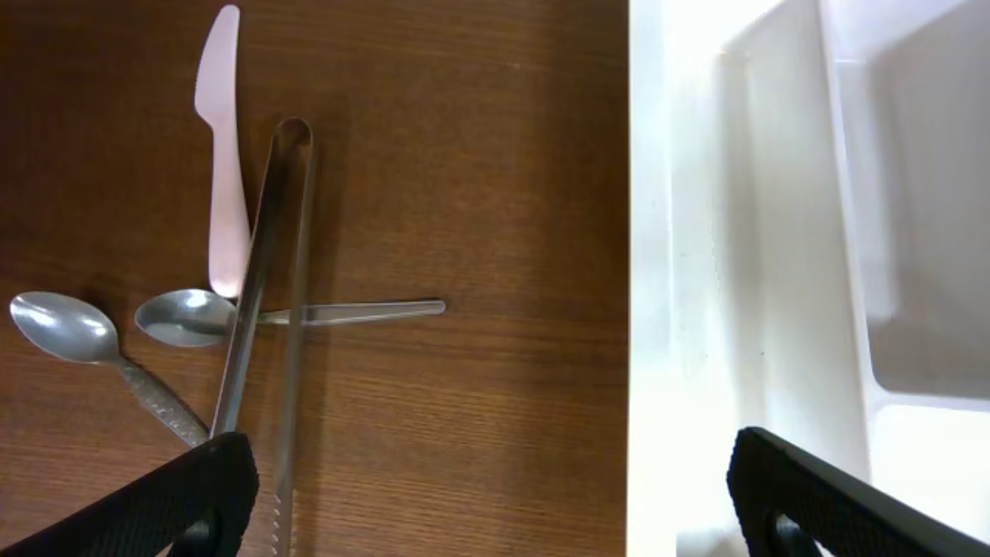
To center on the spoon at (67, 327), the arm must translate left.
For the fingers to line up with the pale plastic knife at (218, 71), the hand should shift 16 centimeters left.
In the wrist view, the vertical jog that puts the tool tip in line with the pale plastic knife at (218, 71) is 5 centimeters up.
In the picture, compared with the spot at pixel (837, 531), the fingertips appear higher.
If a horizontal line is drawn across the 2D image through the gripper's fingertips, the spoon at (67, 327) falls above it.
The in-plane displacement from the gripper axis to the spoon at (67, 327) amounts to 19 centimeters left and 5 centimeters down.
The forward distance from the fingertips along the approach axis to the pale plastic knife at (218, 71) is 23 centimeters.
